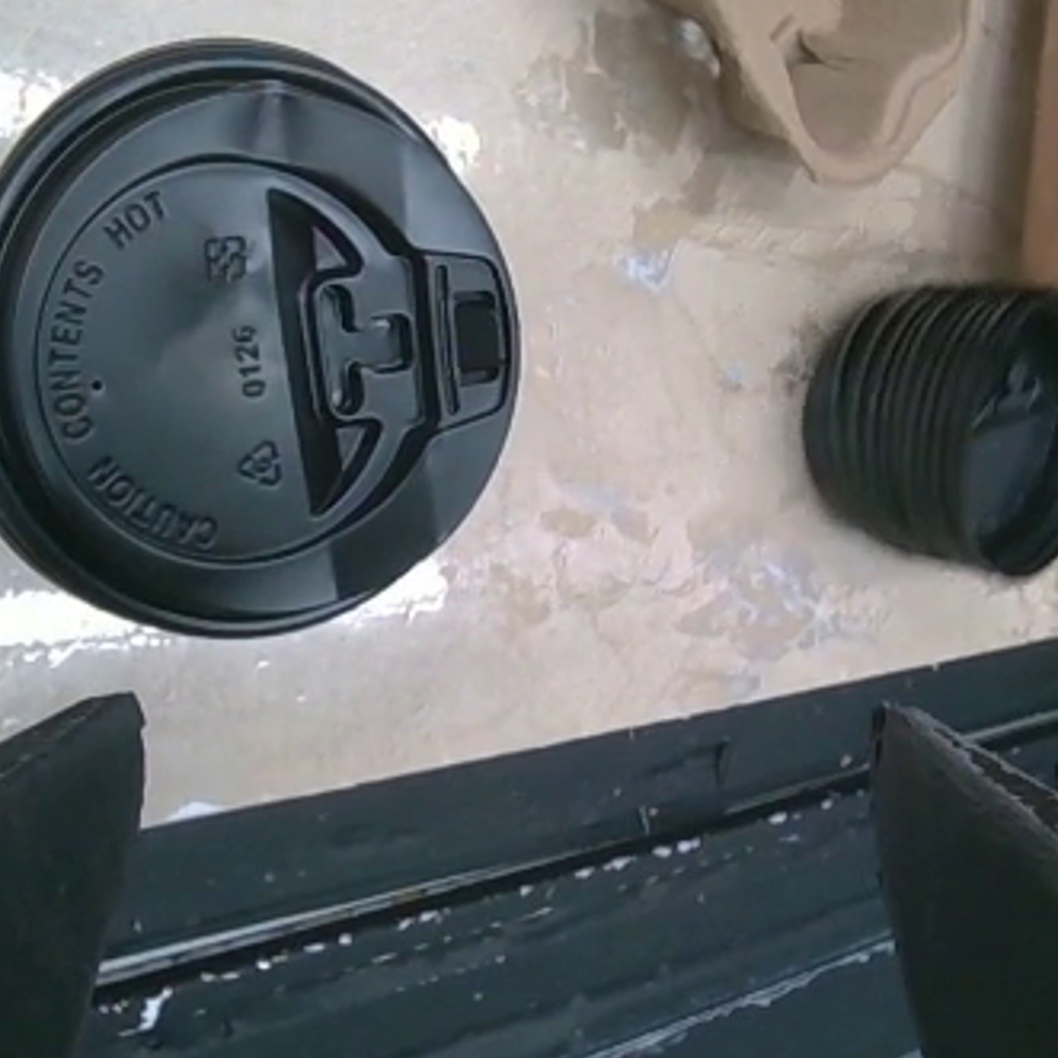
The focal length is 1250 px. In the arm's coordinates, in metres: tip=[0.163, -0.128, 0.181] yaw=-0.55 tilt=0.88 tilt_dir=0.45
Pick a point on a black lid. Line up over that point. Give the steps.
Black lid: at (234, 365)
Where the gripper would land: (309, 628)
Error right in the picture ~ -0.011 m
Error up in the picture ~ 0.041 m
Picture right, in the arm's axes = (cos(yaw), sin(yaw)) = (cos(-0.55), sin(-0.55)) = (0.853, -0.523)
Picture up, in the arm's axes = (-sin(yaw), cos(yaw)) = (0.523, 0.853)
Move = error right * picture right + error up * picture up = -0.011 * (0.853, -0.523) + 0.041 * (0.523, 0.853) = (0.012, 0.041) m
Goal = tip + move = (0.163, -0.128) + (0.012, 0.041) = (0.175, -0.087) m
Distance to move = sqrt(0.012**2 + 0.041**2) = 0.043 m
Lined up before moving (within 0.02 m)? 0.043 >= 0.02, so no
